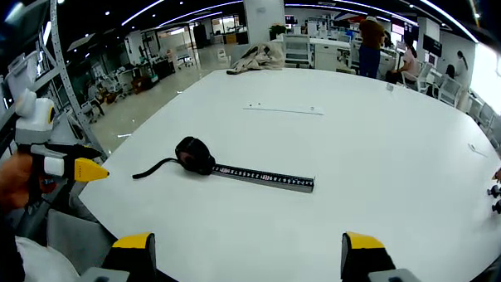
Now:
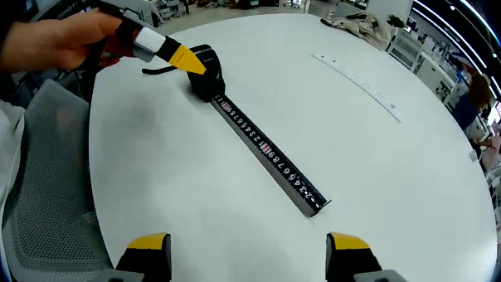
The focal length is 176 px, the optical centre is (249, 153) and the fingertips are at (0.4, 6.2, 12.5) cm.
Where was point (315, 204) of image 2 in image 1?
[309, 184]
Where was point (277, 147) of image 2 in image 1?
[271, 172]
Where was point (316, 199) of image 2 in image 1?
[308, 181]
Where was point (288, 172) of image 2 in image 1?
[285, 180]
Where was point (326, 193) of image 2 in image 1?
[310, 177]
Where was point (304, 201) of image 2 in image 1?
[304, 186]
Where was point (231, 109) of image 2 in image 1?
[229, 169]
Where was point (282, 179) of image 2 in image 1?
[285, 185]
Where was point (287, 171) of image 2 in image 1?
[284, 180]
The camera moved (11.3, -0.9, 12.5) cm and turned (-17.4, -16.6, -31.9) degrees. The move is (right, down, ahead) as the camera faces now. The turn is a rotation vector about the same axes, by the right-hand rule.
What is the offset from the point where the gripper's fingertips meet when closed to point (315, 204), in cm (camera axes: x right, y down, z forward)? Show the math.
In image 1: (309, 184)
Lens distortion: small
Corrected for the turn = (309, 184) rotated by (17.4, 16.6, 31.9) degrees = (353, 178)
Disparity in x = 353 - 315 = 38 px
Pixels from centre = 353 - 249 = 104 px
Depth = (focal length × move right - pixels from centre × move ahead) / disparity = (176 × 11.3 - 104 × 12.5) / 38 = (1988.8 - 1300) / 38 = 688.8 / 38 = 18.1 cm
Right of the camera ≈ 7.4 cm
Down from the camera ≈ 5.7 cm
Offset = (right, down, depth) - fingertips = (7.4, 5.7, 18.1) - (0.4, 6.2, 12.5) = (7.0, -0.5, 5.6) cm
Is that point where the fingertips would close? no
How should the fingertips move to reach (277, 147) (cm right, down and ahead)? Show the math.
In image 1: (271, 172)
Lens distortion: small
Corrected for the turn = (271, 172) rotated by (17.4, 16.6, 31.9) degrees = (324, 144)
Disparity in x = 324 - 277 = 47 px
Pixels from centre = 324 - 249 = 75 px
Depth = (focal length × move right - pixels from centre × move ahead) / disparity = (176 × 11.3 - 75 × 12.5) / 47 = (1988.8 - 937.5) / 47 = 1051.3 / 47 = 22.4 cm
Right of the camera = (x - centre x) × depth / focal length = (277 - 249) × 22.4 / 176 = 3.6 cm
Down from the camera = (y - centre y) × depth / focal length = (147 - 153) × 22.4 / 176 = -0.8 cm
Offset = (right, down, depth) - fingertips = (3.6, -0.8, 22.4) - (0.4, 6.2, 12.5) = (3.2, -7.0, 9.9) cm
Is that point where the fingertips would close? no
